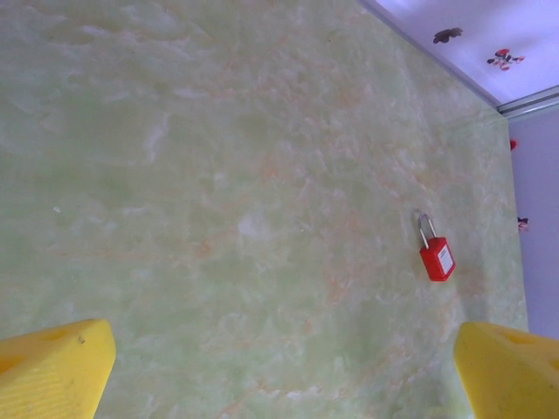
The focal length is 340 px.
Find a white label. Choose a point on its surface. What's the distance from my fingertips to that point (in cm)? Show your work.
Where the fingertips would meet: pixel (283, 316), depth ~ 9.5 cm
White label: pixel (445, 259), depth ~ 44.0 cm
Ahead = object depth - fingertip depth = 44.0 - 9.5 = 34.5 cm
Right of the fingertips ~ 21.3 cm
Down from the fingertips ~ 3.5 cm
Distance = sqrt(ahead**2 + right**2 + down**2) = sqrt(34.5**2 + 21.3**2 + 3.5**2) = 40.7 cm
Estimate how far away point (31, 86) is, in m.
0.21
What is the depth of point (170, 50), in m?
0.27
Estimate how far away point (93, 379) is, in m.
0.09
